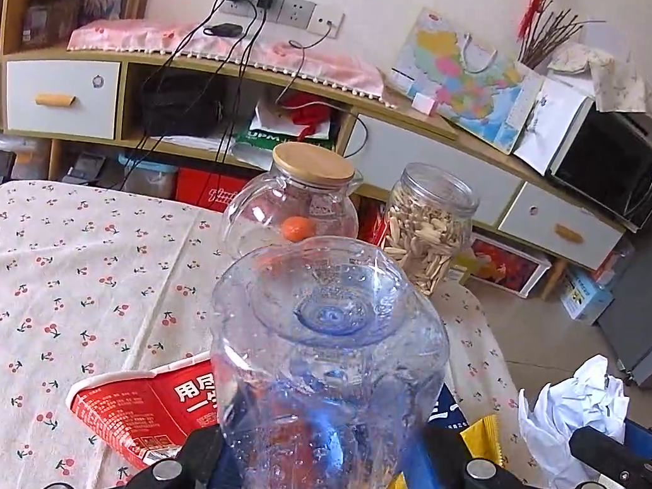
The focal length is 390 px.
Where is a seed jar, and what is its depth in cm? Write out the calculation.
Pixel: (428, 224)
Edges: (387, 202), (463, 249)
Apparent span = sqrt((463 - 387)**2 + (249 - 202)**2) = 89 px
Actual span ~ 8.9 cm
Distance = focal length * actual span / apparent span = 390 * 8.9 / 89 = 39.0 cm
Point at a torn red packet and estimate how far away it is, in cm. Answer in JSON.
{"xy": [131, 414], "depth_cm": 20.2}
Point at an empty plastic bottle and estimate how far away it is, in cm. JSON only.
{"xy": [327, 388], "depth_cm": 7.5}
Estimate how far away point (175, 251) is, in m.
0.389
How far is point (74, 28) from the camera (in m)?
0.726
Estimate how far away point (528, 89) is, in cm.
89.6
